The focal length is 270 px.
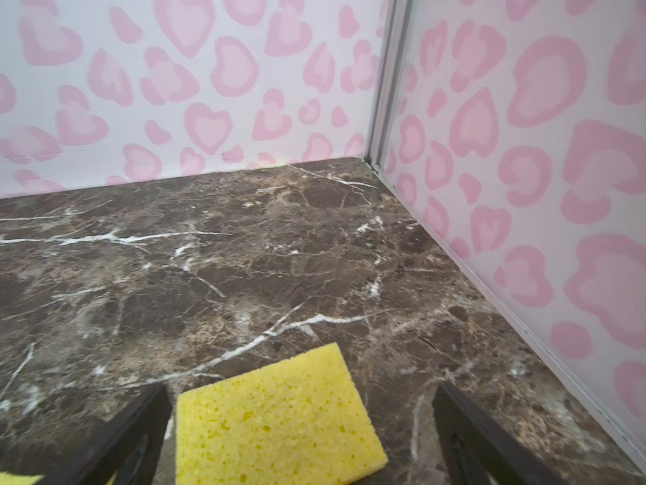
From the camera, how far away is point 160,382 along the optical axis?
0.655 feet

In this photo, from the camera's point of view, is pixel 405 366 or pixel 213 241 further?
pixel 213 241

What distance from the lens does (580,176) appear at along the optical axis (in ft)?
0.848

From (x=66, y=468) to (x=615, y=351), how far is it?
0.374 meters

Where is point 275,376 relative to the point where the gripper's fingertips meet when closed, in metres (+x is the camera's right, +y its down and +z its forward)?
(-0.028, 0.042, 0.105)

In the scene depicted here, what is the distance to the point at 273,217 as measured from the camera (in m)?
0.357

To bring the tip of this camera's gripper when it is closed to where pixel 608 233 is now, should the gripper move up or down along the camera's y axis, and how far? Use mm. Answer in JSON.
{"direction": "up", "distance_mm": 58}

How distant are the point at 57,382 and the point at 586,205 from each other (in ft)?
1.500

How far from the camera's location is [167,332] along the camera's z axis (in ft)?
0.750

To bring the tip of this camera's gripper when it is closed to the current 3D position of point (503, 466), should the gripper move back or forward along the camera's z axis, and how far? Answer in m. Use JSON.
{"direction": "back", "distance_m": 0.026}

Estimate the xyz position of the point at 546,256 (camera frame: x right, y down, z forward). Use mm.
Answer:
(225, 14, 297)

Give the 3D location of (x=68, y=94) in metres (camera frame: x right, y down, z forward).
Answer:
(-0.346, -0.187, 0.337)

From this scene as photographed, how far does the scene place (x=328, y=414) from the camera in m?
0.187

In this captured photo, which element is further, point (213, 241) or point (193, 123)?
point (193, 123)

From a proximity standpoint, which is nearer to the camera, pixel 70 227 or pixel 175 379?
pixel 175 379

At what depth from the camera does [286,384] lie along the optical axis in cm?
19.7

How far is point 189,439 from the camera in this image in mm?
168

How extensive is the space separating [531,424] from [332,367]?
0.471ft

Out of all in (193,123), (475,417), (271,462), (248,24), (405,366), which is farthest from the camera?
(193,123)

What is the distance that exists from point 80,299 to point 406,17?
517mm

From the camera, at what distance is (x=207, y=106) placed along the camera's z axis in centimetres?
40.3

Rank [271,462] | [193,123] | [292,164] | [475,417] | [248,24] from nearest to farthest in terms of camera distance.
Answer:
[475,417] → [271,462] → [248,24] → [193,123] → [292,164]

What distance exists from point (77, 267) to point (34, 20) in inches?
11.06

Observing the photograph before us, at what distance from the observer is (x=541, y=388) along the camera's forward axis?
0.225 m

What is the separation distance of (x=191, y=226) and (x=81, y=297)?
0.428ft

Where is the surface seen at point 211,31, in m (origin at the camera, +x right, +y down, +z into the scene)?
(-0.151, -0.266, 0.354)

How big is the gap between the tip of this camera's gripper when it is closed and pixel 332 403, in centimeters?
11.2
